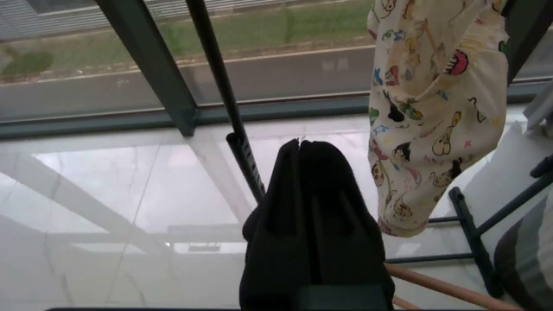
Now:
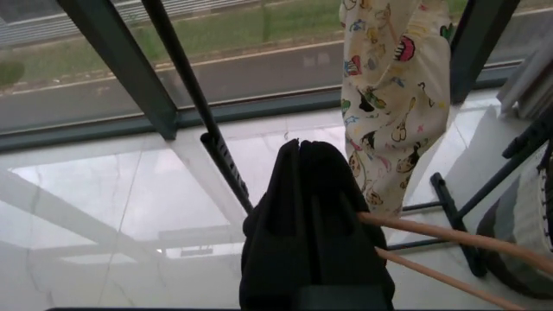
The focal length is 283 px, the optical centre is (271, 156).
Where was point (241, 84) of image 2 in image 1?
[261, 84]
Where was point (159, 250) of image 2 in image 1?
[167, 244]
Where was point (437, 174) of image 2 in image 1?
[456, 188]
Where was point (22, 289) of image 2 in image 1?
[38, 272]
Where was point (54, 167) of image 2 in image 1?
[74, 155]
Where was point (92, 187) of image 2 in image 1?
[109, 178]
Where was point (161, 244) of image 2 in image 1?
[169, 238]
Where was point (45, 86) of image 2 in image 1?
[72, 77]
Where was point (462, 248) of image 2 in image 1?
[479, 266]
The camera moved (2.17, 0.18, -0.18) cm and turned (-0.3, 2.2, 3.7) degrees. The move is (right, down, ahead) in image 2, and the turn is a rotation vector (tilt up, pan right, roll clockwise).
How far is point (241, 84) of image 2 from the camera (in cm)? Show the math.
Same point in image 1: (261, 84)
Lens distortion: small
Corrected for the turn = (261, 84) rotated by (0.3, -2.2, -3.7) degrees = (245, 83)
Parallax in x = 245 - 241 = 4 px, too small to triangulate
Depth by eye ≈ 151.0 cm
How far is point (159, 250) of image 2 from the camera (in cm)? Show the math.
Same point in image 1: (167, 244)
Lens distortion: small
Corrected for the turn = (167, 244) rotated by (0.3, -2.2, -3.7) degrees = (161, 251)
Parallax in x = 161 - 159 = 2 px, too small to triangulate
Depth by eye ≈ 113.4 cm
